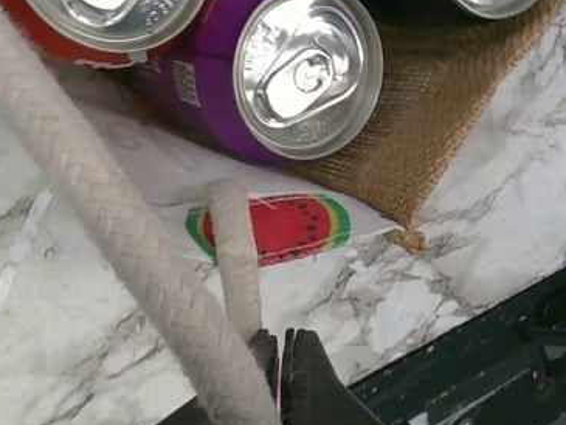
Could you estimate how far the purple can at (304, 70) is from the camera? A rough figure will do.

179 mm.

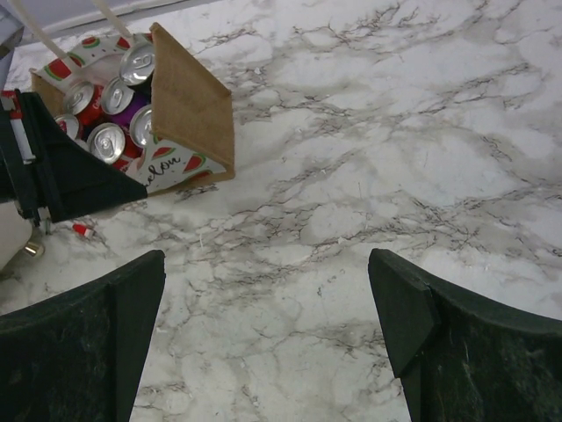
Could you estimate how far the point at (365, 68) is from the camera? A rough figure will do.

453 mm.

